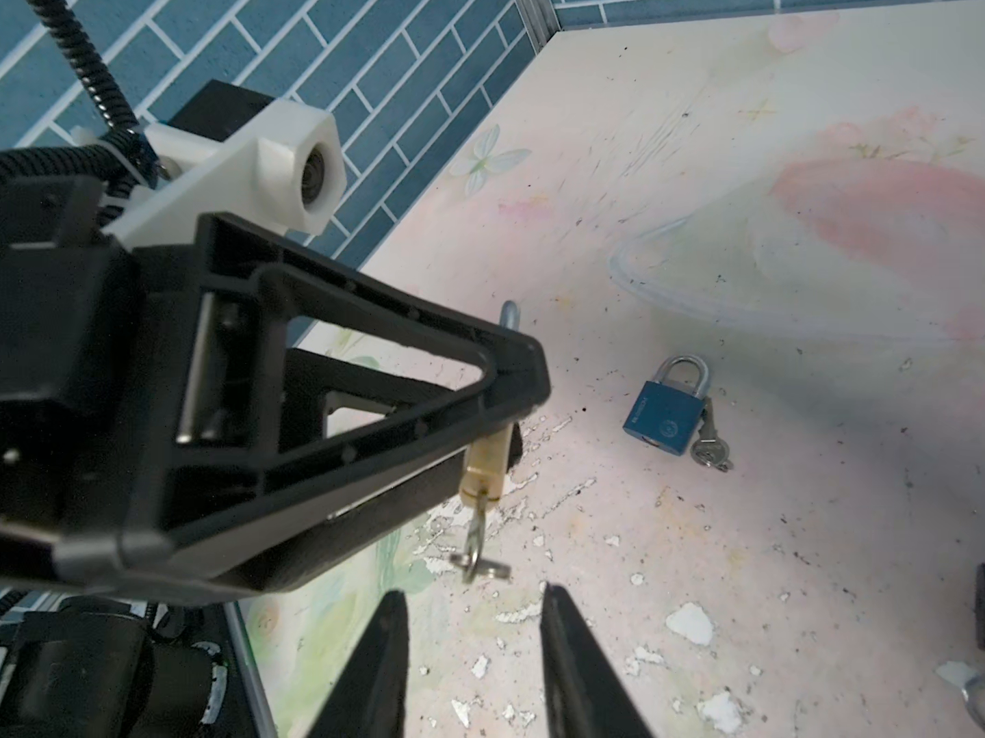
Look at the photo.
On which side of the small key near [709, 451], left or right as the camera sees it, should a brace go so it doesn't tip when the gripper pulls it sideways?
=> left
In a left-right flipped copy of this image, is the blue padlock to the right or left of the gripper?
=> left
Which vertical edge of the frame is not the closest one to the blue padlock, left or right?
=> left
If the small key near [709, 451] were slid left in the camera's view with the gripper held still, would the two get closer?
=> yes
